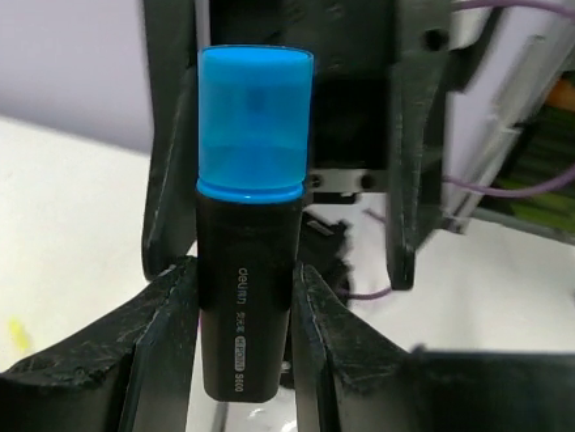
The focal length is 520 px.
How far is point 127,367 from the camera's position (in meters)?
0.08

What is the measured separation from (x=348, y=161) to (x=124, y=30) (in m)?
0.59

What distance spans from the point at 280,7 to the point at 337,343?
15.6 cm

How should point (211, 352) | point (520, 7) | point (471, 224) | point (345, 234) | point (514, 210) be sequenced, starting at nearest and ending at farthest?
point (211, 352)
point (345, 234)
point (520, 7)
point (471, 224)
point (514, 210)

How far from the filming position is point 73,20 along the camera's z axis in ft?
2.27

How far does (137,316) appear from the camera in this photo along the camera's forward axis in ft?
0.31

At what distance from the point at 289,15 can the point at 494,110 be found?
61.8 centimetres

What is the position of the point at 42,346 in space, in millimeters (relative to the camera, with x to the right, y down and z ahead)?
(-240, 127, 489)

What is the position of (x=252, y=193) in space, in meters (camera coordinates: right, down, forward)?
(-0.008, -0.005, 0.124)

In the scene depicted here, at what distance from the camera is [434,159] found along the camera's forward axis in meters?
0.19

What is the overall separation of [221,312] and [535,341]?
691 millimetres

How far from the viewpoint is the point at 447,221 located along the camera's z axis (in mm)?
825

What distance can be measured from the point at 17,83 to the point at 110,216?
0.29m

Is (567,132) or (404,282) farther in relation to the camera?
(567,132)

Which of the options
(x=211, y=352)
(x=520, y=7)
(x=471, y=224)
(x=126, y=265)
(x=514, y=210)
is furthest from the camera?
(x=514, y=210)

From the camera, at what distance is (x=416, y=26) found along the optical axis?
165 mm

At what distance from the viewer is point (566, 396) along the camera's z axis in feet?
0.11

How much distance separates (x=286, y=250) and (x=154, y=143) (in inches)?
2.12

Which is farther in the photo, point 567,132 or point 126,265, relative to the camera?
point 567,132

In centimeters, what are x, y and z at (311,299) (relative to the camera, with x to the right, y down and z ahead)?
(0.5, 1.9, 11.6)

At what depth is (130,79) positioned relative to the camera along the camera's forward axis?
0.74 m

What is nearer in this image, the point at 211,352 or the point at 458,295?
the point at 211,352

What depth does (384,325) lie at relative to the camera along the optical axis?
0.64 meters
